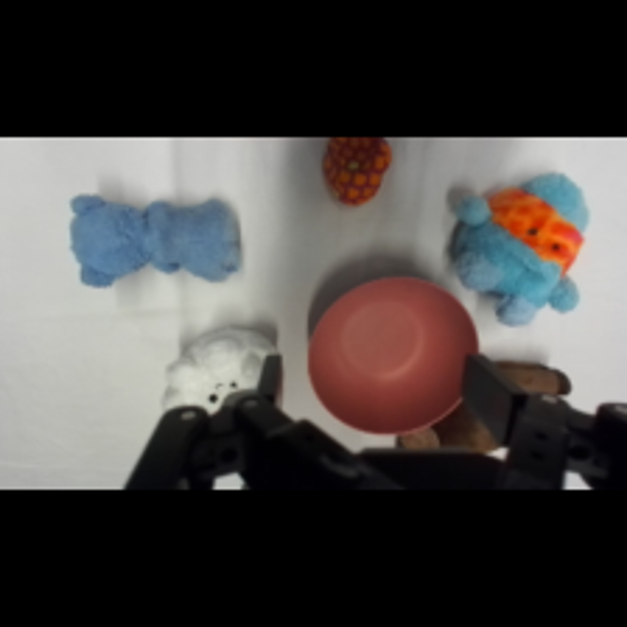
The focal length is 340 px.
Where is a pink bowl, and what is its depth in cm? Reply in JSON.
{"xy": [387, 356], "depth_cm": 41.0}
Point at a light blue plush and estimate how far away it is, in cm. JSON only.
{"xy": [110, 239], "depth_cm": 30.7}
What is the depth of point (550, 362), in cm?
42.1
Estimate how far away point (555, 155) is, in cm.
35.0
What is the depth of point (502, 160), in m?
0.352
